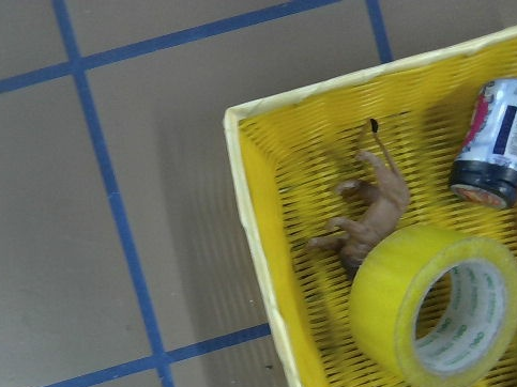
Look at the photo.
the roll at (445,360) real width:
11.9 centimeters
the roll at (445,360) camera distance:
35.2 centimeters
